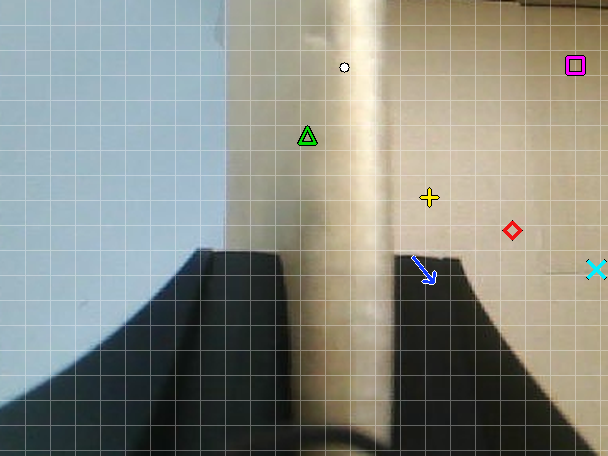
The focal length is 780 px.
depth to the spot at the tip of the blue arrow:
0.103 meters
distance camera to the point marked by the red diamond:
0.412 meters
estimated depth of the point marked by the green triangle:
0.106 meters
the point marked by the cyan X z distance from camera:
0.411 meters
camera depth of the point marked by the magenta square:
0.478 meters
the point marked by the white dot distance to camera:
0.103 meters
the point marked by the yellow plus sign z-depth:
0.407 meters
